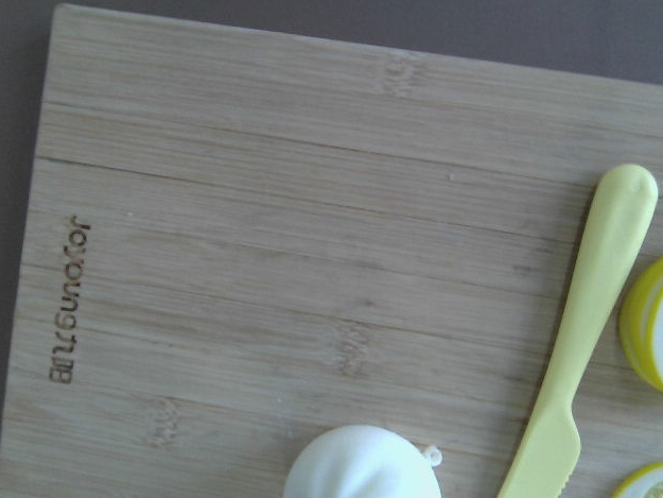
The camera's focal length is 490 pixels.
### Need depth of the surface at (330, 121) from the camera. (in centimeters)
19.5 centimeters

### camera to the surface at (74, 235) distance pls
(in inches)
8.0 inches

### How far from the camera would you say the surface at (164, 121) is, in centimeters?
19.9 centimeters

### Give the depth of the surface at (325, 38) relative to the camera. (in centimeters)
19.5 centimeters

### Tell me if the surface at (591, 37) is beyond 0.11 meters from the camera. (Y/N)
Y

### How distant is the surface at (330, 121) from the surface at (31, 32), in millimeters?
140 millimeters

